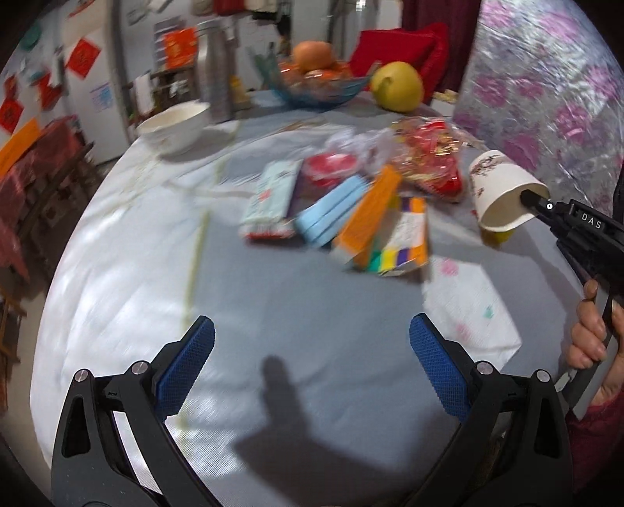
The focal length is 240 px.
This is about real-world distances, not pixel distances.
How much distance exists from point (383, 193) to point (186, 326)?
193 millimetres

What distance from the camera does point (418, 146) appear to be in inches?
9.77

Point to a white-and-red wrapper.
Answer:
[269,199]

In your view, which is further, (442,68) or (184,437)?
(442,68)

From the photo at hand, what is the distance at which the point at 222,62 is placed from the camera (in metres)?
0.307

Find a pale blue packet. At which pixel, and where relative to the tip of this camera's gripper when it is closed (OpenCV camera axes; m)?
[332,215], offset (0.017, -0.064, 0.072)

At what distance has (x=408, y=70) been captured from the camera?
405mm

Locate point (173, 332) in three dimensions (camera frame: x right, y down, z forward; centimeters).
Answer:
(-9.8, 5.8, 14.2)

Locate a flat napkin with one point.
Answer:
(472, 304)

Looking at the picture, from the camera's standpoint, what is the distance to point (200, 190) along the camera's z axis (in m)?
0.243

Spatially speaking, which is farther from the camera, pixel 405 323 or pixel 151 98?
pixel 151 98

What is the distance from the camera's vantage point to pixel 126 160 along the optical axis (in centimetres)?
30.3

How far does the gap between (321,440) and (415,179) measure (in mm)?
261

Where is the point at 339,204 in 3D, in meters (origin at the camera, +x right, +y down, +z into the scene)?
(0.023, -0.040, 0.205)

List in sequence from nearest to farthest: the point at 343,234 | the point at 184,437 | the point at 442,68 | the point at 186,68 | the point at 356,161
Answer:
the point at 184,437
the point at 343,234
the point at 356,161
the point at 442,68
the point at 186,68

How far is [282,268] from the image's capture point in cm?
18.5

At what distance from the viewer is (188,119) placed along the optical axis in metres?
0.259

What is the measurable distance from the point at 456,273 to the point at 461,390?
157 mm

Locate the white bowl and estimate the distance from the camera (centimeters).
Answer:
(174, 125), 24.7 centimeters

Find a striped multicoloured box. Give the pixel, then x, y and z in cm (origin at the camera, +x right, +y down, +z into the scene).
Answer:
(406,242), at (7.5, -0.6, 18.3)

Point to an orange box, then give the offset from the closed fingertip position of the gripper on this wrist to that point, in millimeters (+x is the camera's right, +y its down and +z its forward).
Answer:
[371, 211], offset (49, -67, 64)

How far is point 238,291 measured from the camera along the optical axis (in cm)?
16.9

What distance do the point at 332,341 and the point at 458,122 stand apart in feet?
2.536
